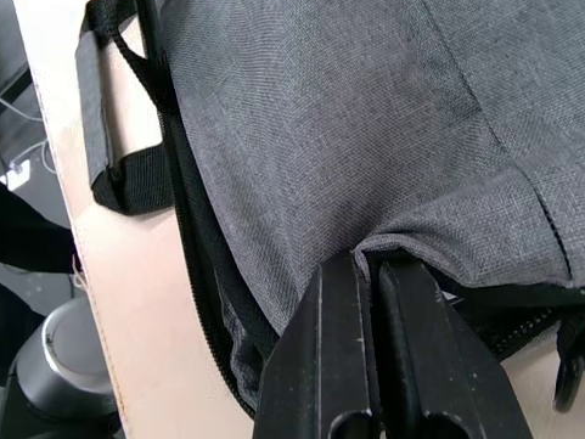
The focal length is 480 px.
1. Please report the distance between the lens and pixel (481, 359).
6.4cm.
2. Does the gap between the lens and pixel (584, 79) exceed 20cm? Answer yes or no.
No.
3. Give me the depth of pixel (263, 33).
11.2cm.
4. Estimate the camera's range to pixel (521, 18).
9.5cm.
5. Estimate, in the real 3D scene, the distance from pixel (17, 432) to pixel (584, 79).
38.2cm.
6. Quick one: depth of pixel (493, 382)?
6.1cm.
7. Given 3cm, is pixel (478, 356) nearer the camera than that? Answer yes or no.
No.
